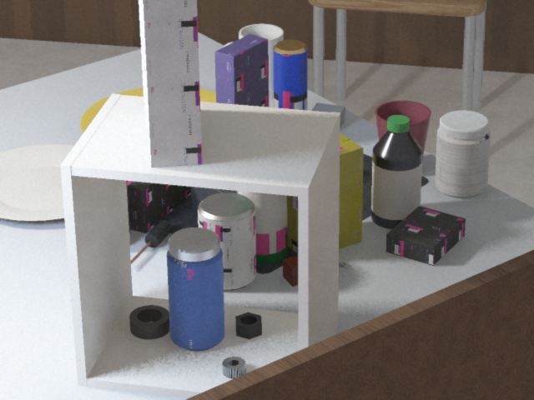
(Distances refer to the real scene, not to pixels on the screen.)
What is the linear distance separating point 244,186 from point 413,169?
0.518 m

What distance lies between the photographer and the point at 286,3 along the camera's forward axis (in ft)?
15.993

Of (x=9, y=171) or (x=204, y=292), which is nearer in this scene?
(x=204, y=292)

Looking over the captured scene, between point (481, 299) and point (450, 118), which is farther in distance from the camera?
point (450, 118)

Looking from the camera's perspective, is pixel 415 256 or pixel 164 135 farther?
pixel 415 256

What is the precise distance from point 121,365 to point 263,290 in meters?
0.255

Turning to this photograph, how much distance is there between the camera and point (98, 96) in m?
2.715

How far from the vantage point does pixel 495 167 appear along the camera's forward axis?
4308 mm

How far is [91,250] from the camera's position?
76.72 inches

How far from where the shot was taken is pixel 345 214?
2.241m

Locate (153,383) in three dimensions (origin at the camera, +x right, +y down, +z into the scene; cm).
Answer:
(-13.5, 21.8, 196.6)

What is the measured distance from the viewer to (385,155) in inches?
89.16

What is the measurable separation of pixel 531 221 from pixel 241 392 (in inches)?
32.39

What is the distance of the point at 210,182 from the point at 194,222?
525mm

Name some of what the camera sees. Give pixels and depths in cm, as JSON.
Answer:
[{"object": "nut", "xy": [249, 325], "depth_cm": 204.5}]

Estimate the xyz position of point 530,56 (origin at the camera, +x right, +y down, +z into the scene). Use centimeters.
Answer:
(76.1, -41.6, 480.4)

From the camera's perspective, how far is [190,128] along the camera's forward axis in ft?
5.970

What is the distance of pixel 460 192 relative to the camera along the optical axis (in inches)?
93.68
